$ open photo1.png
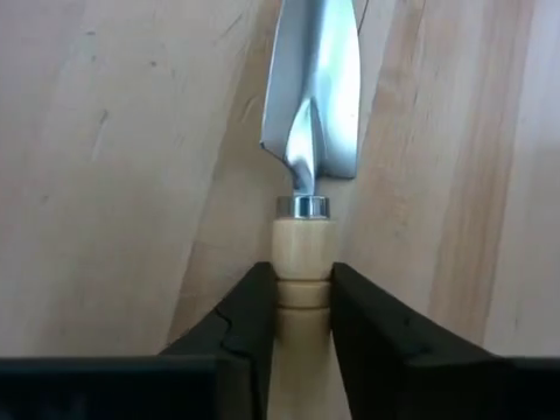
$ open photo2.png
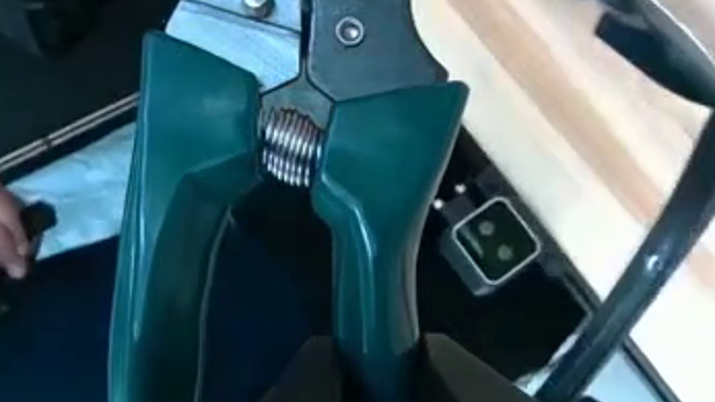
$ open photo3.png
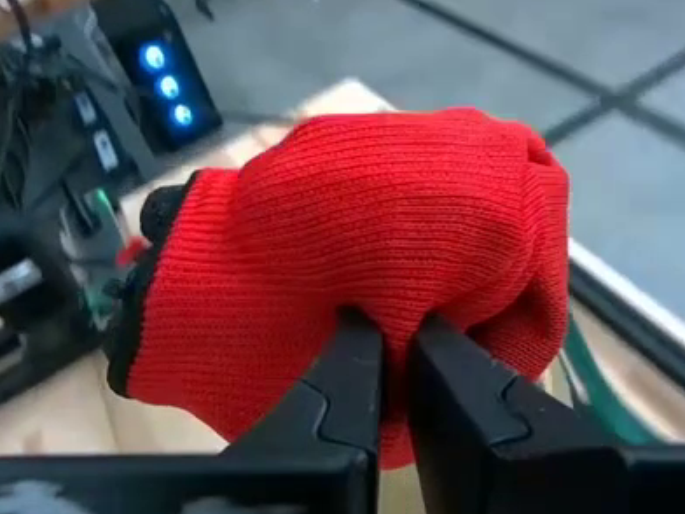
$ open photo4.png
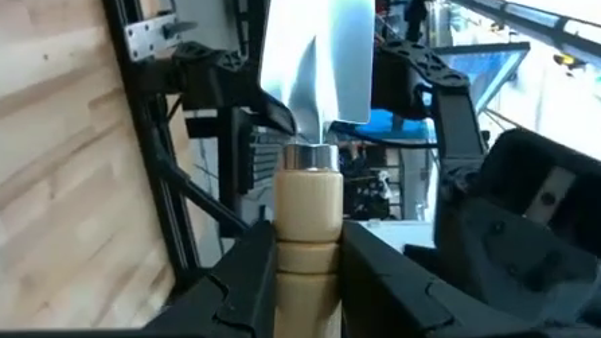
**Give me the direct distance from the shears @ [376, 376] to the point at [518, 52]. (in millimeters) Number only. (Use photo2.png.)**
292

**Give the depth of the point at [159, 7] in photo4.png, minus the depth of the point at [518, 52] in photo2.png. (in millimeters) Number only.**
373

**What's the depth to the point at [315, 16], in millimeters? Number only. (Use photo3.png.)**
2600

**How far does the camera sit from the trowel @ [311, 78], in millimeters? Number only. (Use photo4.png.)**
108

